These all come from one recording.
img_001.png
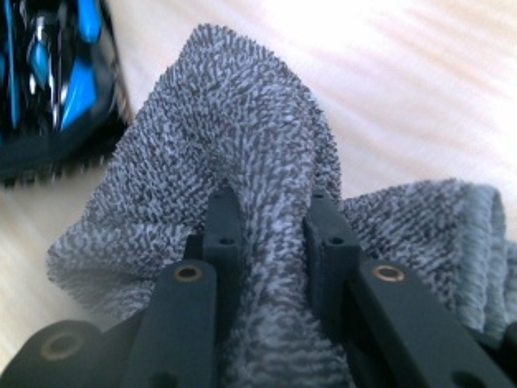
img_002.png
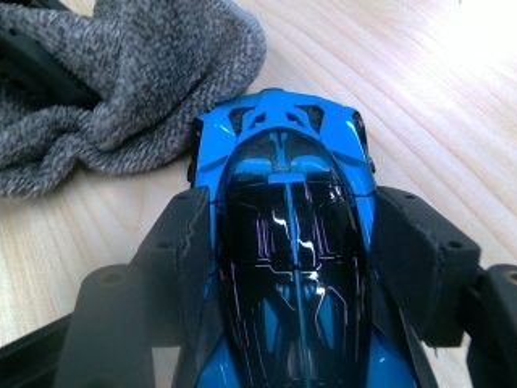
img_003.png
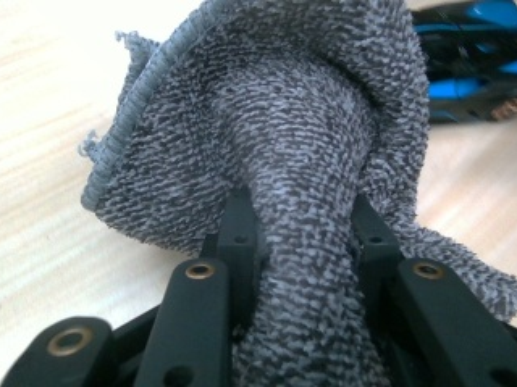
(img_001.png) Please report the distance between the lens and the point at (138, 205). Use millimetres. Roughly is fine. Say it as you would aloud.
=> Ninety-two millimetres
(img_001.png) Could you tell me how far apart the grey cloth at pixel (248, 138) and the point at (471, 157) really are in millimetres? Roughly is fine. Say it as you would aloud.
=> One hundred six millimetres
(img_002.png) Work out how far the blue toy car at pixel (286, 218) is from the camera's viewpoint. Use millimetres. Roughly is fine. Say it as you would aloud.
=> One hundred millimetres
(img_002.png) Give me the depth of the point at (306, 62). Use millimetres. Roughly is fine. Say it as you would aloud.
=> One hundred ninety millimetres
